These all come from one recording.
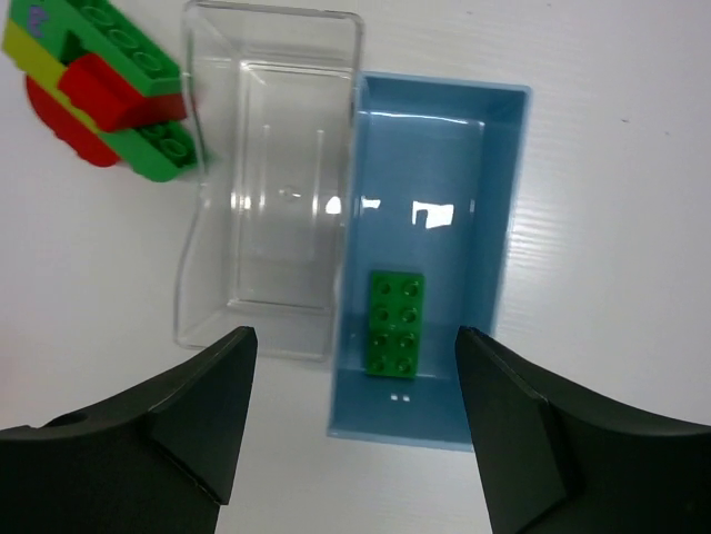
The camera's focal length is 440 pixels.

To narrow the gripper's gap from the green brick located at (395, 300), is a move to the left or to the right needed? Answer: right
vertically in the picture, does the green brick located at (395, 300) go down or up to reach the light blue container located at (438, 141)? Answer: up
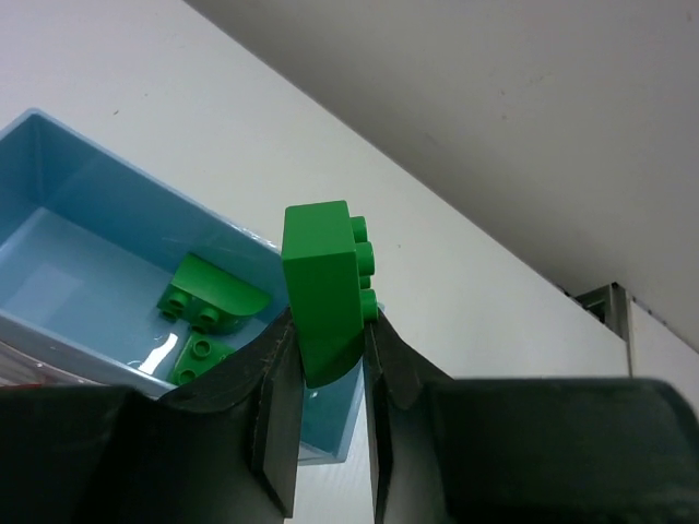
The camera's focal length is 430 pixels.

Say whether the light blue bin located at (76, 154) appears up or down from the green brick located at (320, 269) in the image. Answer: up
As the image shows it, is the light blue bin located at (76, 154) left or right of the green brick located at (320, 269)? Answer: left
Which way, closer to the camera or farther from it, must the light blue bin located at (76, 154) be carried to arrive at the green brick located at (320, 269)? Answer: closer
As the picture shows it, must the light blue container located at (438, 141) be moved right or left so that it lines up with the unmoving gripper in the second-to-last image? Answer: left
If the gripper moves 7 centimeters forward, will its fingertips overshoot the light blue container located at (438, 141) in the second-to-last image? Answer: no
